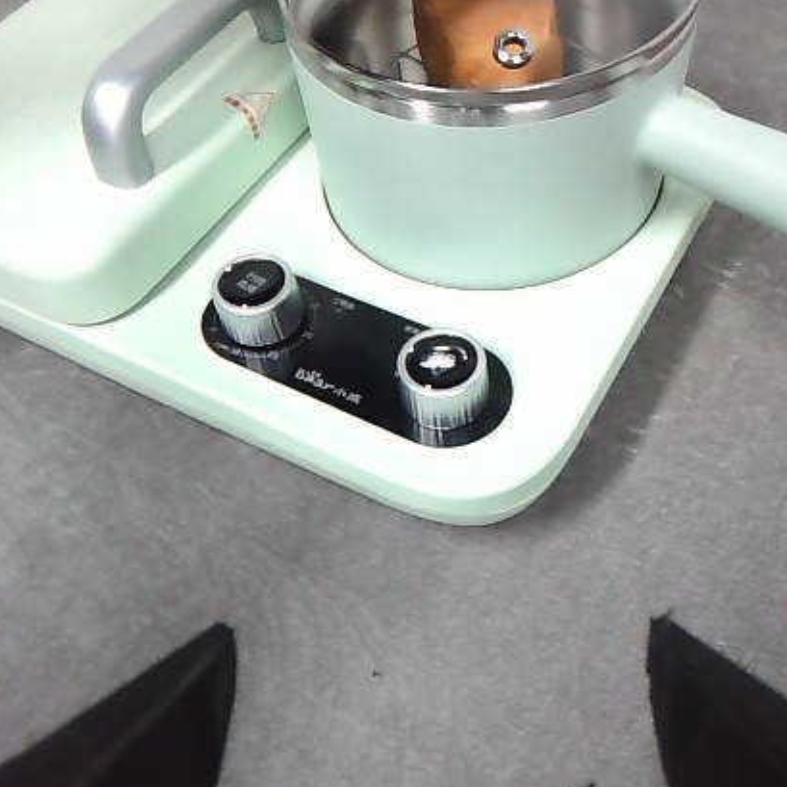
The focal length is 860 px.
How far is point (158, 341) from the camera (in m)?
0.35
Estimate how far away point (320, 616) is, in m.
0.34
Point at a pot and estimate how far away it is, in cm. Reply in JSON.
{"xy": [480, 177], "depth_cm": 31.2}
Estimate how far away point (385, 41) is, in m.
0.38
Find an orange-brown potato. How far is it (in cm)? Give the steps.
Location: (458, 37)
Endpoints: (416, 36), (558, 36)
Apparent span = 558 - 416 = 142 px
True span ≈ 5.8 cm
Depth = focal length · true span / apparent span = 860 · 5.8 / 142 = 35.1 cm
